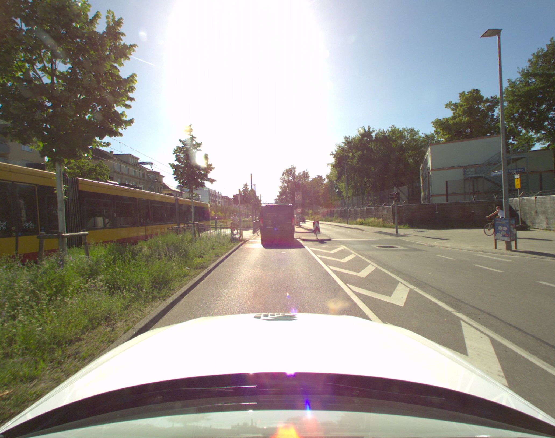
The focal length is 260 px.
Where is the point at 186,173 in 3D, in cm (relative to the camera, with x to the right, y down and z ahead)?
(-462, -229, 1312)

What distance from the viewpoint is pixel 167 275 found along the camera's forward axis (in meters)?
5.50

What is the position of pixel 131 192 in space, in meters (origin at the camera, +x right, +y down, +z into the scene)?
(-7.93, -1.43, 13.91)

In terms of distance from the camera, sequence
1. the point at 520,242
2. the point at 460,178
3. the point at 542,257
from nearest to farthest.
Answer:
the point at 542,257, the point at 520,242, the point at 460,178

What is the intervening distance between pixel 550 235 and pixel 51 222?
2203 centimetres

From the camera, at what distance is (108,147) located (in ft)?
18.4

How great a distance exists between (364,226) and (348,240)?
12859 mm

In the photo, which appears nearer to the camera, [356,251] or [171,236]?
[356,251]

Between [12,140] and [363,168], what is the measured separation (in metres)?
42.0

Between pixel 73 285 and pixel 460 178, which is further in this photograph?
pixel 460 178

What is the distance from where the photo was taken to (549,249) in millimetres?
9995

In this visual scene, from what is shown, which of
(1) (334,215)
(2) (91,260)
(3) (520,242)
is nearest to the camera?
(2) (91,260)

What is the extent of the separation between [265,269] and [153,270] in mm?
3031

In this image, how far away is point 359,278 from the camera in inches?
248

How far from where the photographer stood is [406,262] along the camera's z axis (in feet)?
26.6

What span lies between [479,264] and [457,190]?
81.2 ft

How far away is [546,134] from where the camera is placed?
2969 cm

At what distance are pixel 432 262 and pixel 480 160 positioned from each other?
25.9 m

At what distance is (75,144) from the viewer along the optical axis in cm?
498

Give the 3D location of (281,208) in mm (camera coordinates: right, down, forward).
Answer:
(225, -610, 14730)

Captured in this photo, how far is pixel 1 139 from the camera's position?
4.44 m

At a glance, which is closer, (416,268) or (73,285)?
(73,285)

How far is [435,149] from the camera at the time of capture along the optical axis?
28.9m
